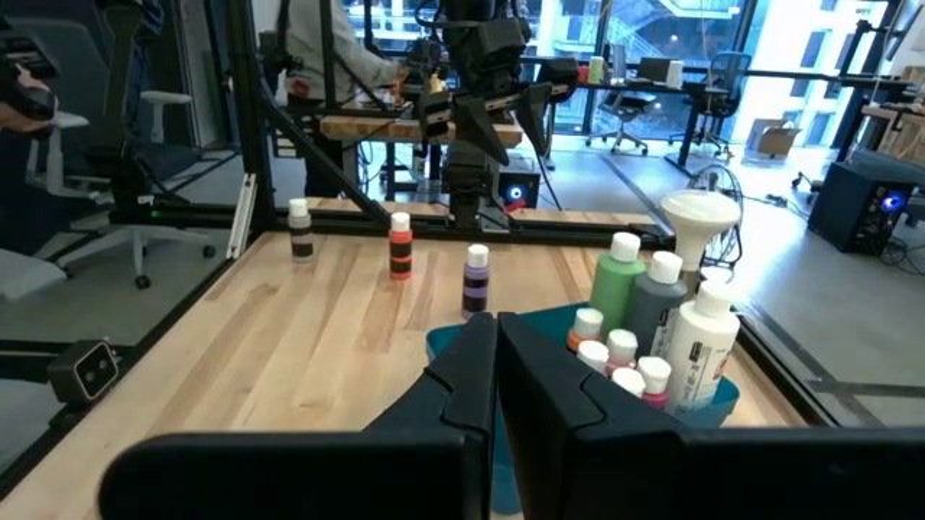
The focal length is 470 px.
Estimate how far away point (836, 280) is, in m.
2.45
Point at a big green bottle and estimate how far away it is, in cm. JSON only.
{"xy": [622, 266], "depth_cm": 48.1}
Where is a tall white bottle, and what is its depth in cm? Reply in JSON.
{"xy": [708, 322], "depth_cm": 39.4}
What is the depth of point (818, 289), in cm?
235.9
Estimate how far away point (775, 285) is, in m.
2.37
